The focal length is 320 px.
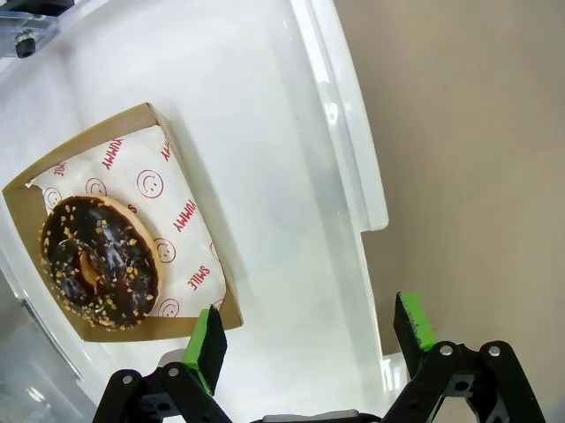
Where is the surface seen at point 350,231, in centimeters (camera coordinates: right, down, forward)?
(3.8, 0.9, 17.4)

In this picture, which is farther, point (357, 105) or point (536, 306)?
point (536, 306)

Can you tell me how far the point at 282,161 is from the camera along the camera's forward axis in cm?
16.8

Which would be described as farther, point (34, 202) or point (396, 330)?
point (34, 202)

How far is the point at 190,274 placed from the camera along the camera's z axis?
19.8cm

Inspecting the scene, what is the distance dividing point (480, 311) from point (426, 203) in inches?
4.17

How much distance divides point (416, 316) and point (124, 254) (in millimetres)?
152

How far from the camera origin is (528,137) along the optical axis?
155 millimetres

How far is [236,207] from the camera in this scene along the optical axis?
0.589 ft

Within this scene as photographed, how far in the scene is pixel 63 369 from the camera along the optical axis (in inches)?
9.34

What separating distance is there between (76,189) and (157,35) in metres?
0.111

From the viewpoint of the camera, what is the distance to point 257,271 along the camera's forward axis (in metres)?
0.193

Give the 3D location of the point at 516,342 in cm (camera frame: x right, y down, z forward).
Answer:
(20.8, 11.2, 21.3)

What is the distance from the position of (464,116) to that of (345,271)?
11.6cm

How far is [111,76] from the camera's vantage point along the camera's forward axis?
0.154m

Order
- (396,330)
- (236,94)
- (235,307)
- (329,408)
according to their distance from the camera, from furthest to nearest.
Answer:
(329,408)
(235,307)
(236,94)
(396,330)

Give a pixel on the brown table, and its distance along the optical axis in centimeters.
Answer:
[477, 131], 15.8 centimeters

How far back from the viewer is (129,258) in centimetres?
16.7
